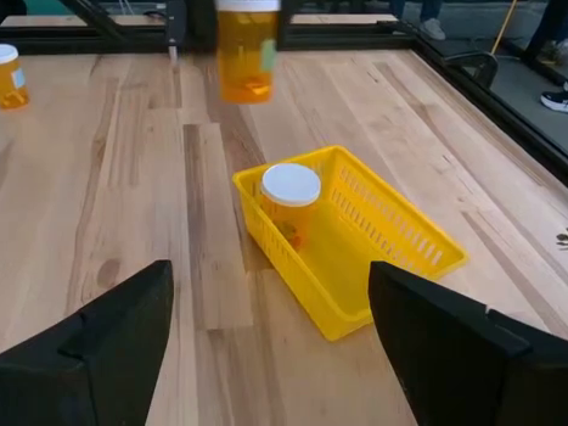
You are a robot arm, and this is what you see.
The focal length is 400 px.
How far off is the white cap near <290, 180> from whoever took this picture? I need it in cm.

The white cap near <290, 180> sits about 30.7 centimetres away.

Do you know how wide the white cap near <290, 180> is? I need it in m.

Something like 0.045 metres.

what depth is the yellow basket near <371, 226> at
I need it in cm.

34.4 centimetres from the camera.

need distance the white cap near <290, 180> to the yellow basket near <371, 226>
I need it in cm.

Just about 9.2 centimetres.

